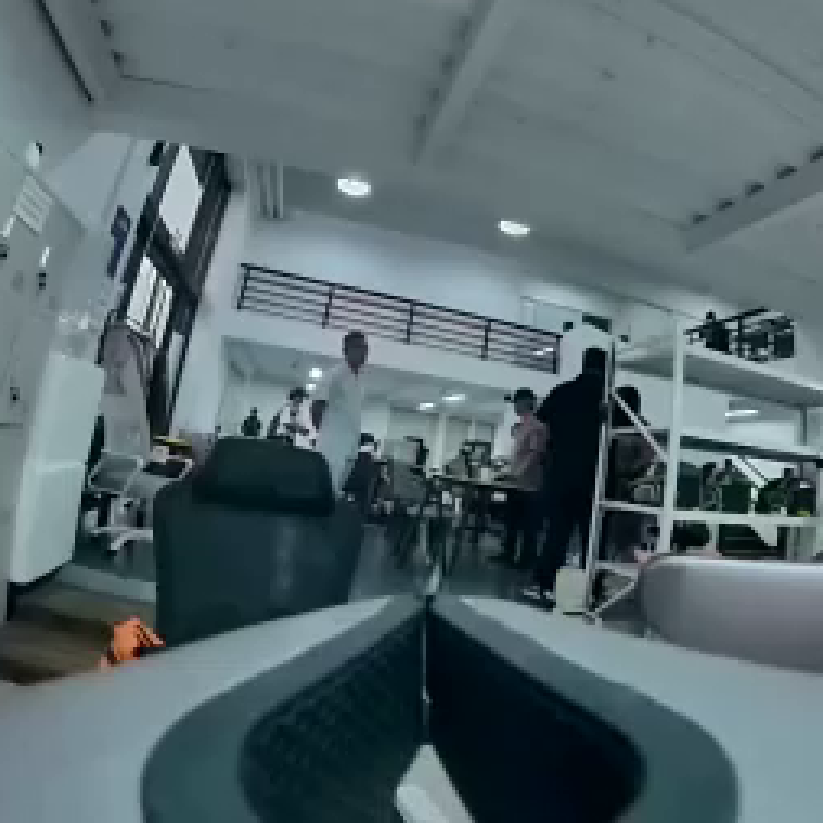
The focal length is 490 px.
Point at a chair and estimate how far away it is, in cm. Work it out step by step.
Pixel: (252, 541)
Edges: (155, 553), (351, 504)
Size in pixels = √((351 − 155)² + (553 − 504)²) = 202 px
Physical size ≈ 49.3 cm
Depth = focal length × physical size ÷ size in pixels = 490 × 49.3 ÷ 202 = 119.6 cm
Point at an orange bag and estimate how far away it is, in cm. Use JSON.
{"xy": [134, 639], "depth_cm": 65.2}
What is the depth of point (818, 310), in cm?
339.1
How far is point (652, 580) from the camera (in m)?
0.127
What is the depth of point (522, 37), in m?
1.855
